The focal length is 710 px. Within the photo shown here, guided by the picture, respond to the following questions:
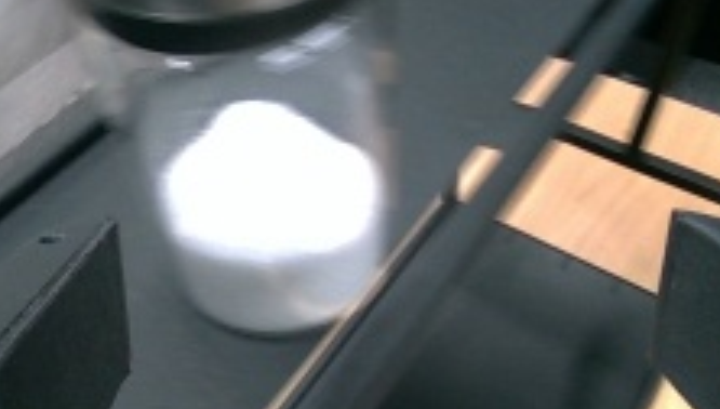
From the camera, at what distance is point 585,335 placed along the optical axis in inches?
21.53

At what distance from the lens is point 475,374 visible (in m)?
0.530

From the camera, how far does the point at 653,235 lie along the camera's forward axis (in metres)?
0.611

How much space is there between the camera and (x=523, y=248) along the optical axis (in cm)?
60.6

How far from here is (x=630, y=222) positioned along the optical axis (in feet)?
2.037

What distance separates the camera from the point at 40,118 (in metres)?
1.671

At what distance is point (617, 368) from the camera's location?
0.527 meters

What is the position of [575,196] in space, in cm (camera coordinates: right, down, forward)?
(19.2, -0.7, 64.4)

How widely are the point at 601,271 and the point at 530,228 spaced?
2.69 inches

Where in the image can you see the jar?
(267, 212)

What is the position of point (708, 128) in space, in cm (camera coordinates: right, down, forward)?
(32.8, -7.2, 68.6)

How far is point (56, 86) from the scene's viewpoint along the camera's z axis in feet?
5.750
